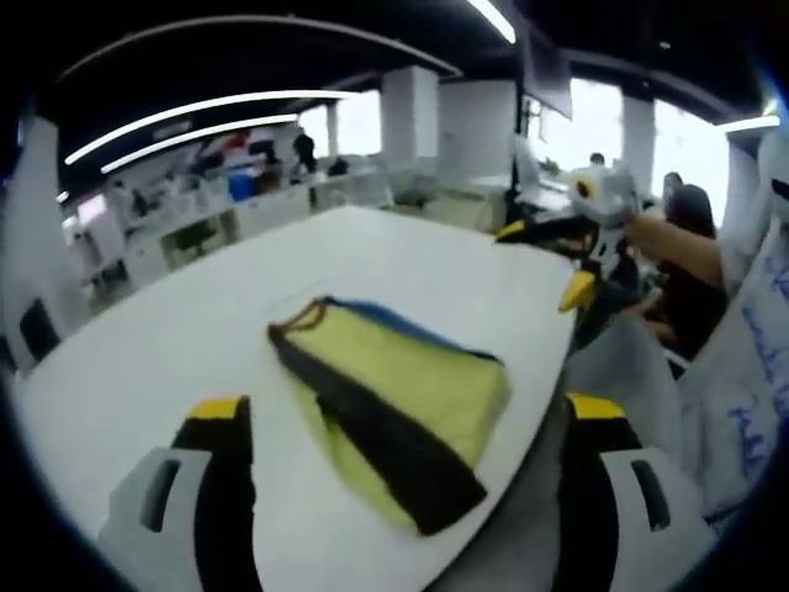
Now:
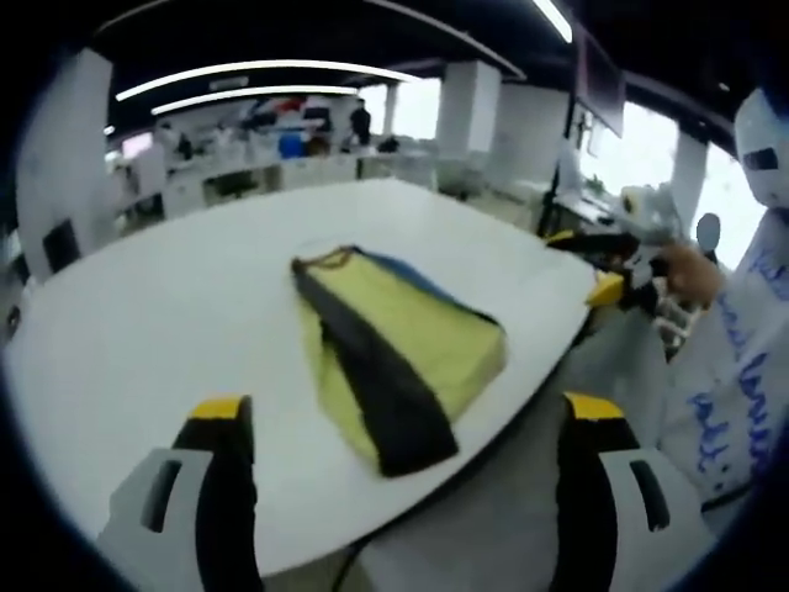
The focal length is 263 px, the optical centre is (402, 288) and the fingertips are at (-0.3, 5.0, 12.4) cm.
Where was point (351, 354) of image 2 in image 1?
[357, 426]
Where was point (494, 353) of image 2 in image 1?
[497, 389]
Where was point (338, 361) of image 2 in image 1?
[346, 437]
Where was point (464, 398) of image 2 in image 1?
[479, 444]
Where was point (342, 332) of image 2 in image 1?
[340, 404]
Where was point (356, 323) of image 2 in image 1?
[352, 389]
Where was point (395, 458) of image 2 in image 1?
[430, 519]
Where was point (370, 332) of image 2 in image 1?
[368, 396]
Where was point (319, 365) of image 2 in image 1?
[327, 442]
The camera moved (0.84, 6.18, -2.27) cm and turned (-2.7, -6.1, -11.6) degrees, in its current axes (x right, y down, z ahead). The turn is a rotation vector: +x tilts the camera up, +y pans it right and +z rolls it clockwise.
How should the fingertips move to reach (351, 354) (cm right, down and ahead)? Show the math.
Same point in image 1: (357, 426)
Lens distortion: too large to triangulate
Depth ≈ 33.0 cm
Right of the camera ≈ -6.6 cm
Down from the camera ≈ 8.6 cm
Offset = (right, down, depth) − fingertips = (-6.6, 8.6, 33.0) − (-0.3, 5.0, 12.4) = (-6.3, 3.6, 20.6) cm
Between the fingers? no
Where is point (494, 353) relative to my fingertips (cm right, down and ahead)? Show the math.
Same point in image 1: (497, 389)
Lens distortion: too large to triangulate
Depth ≈ 34.3 cm
Right of the camera ≈ 12.8 cm
Down from the camera ≈ 9.1 cm
Offset = (right, down, depth) − fingertips = (12.8, 9.1, 34.3) − (-0.3, 5.0, 12.4) = (13.1, 4.1, 21.9) cm
Between the fingers? no
